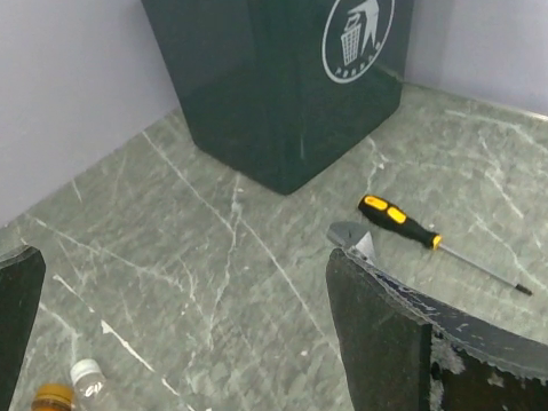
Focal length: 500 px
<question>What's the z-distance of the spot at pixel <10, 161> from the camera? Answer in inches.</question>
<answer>Close to 26.6 inches.</answer>
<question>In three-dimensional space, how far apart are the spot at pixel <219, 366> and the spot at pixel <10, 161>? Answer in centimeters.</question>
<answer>They're about 43.4 centimeters apart.</answer>
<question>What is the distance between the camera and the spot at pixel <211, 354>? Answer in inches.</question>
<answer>It's roughly 20.4 inches from the lens.</answer>
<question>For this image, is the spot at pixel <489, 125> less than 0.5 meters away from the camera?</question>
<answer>no</answer>
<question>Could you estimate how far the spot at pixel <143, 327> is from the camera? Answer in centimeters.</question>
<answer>Roughly 54.8 centimeters.</answer>
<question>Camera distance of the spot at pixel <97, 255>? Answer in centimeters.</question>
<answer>Its depth is about 63.6 centimeters.</answer>
